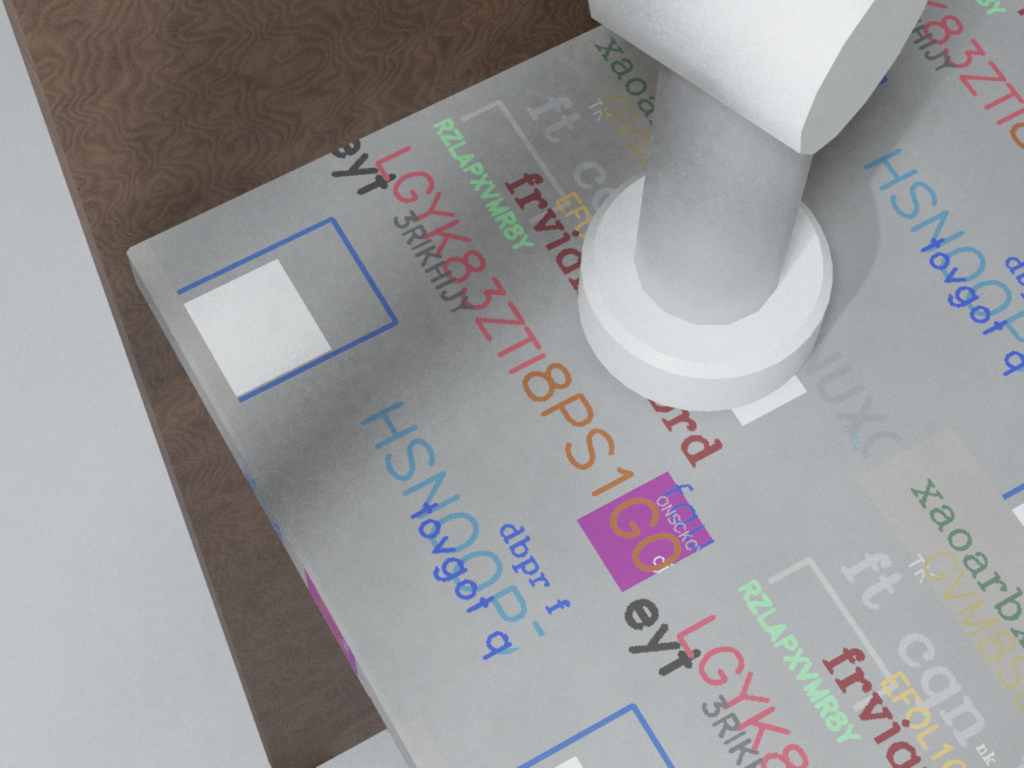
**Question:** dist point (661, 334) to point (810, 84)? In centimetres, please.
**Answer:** 18.3 cm

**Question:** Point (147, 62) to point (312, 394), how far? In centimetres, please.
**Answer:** 13.8 cm

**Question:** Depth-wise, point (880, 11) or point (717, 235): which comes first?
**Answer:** point (880, 11)

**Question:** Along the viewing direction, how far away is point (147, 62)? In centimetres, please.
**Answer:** 69.2 cm

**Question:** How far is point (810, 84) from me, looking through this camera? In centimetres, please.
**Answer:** 56.0 cm

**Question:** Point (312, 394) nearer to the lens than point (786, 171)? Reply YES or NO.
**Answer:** NO

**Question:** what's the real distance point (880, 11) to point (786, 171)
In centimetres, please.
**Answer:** 8.9 cm

